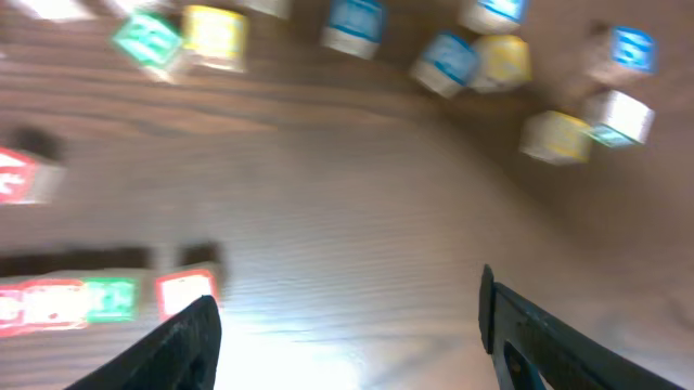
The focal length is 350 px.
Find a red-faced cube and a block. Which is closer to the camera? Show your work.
Red-faced cube: at (184, 286), depth: about 22.7 cm
Block: at (352, 31), depth: about 25.0 cm
Compare the depths: 22.7 < 25.0
Closer: red-faced cube
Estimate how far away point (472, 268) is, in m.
0.292
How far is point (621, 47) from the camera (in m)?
0.283
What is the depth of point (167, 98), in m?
0.258
